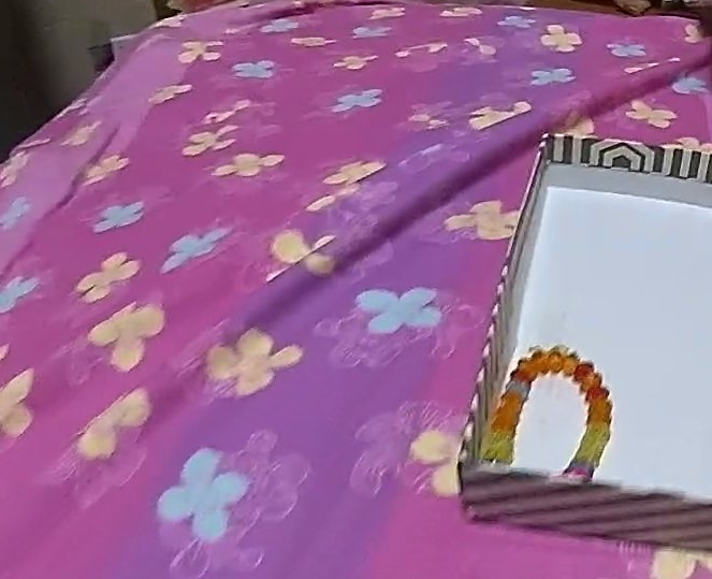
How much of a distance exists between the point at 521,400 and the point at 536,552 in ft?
0.213

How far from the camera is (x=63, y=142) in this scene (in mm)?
575

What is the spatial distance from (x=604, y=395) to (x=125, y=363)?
0.227 metres

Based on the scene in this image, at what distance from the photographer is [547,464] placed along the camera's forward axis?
0.764 ft

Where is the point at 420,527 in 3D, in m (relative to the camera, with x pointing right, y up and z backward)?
(0.022, -0.086, -0.228)

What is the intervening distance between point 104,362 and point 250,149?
0.712 feet

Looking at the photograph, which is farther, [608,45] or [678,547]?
[608,45]

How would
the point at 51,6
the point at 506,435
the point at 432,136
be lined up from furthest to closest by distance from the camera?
the point at 51,6
the point at 432,136
the point at 506,435

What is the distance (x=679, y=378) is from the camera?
25.6 cm

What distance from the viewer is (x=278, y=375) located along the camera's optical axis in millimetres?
299

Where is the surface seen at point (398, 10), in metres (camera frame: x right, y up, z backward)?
(0.031, 0.325, -0.720)

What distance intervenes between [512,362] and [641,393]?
0.056 metres

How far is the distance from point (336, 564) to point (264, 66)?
1.632 feet

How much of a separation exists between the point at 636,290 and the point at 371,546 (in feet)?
0.582

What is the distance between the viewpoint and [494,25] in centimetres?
64.2

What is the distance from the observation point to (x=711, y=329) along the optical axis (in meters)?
0.275

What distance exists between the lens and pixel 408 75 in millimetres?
550

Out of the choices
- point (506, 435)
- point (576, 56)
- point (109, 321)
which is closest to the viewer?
point (506, 435)

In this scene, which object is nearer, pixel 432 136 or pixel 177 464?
pixel 177 464

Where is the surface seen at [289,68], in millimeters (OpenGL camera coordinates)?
(-70, 207, -593)

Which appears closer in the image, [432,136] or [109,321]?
[109,321]

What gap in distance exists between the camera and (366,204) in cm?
36.5

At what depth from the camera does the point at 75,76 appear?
5.046 ft
